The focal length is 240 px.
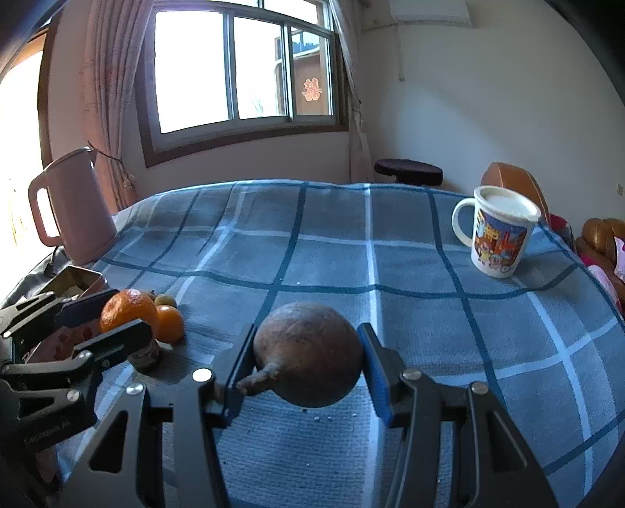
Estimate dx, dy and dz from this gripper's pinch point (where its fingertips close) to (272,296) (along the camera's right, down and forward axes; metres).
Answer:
(-0.034, -0.008, 0.109)

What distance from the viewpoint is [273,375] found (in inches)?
3.10

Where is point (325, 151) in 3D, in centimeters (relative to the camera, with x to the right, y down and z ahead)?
(17.7, -102.3, 192.3)

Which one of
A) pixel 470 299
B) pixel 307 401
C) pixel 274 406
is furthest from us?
pixel 470 299

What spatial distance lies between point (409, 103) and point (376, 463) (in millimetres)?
2569

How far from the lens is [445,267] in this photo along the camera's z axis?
0.261 m

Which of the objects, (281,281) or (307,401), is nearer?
(307,401)

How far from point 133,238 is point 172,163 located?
0.889 m

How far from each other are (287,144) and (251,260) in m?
1.569

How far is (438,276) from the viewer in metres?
0.247

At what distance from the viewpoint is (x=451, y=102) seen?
1474 millimetres

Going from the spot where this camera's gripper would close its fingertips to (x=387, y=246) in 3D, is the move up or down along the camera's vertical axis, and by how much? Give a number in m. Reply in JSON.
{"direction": "up", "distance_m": 0.064}

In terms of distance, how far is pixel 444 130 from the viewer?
168.0 centimetres

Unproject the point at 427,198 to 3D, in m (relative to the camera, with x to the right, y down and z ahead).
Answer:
(0.187, -0.106, 0.323)

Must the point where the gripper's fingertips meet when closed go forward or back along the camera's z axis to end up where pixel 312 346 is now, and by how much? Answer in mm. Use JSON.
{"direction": "back", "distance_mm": 44}

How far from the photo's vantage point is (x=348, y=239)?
32.3 centimetres

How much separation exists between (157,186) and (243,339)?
1.248 metres

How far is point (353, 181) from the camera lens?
232.6 centimetres

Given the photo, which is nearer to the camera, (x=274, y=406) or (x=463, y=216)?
(x=274, y=406)

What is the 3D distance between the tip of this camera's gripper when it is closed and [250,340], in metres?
0.039

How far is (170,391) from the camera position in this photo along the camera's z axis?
2.69 inches

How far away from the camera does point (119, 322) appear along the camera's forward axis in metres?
0.109

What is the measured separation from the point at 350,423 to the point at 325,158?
2.115m

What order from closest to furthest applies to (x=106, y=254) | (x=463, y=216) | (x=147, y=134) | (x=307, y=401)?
(x=307, y=401) < (x=463, y=216) < (x=106, y=254) < (x=147, y=134)

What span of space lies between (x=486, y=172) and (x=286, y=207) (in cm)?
161.2

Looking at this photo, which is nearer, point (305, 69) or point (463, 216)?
point (463, 216)

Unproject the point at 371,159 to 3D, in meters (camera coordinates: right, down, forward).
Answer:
(0.717, -1.166, 2.331)
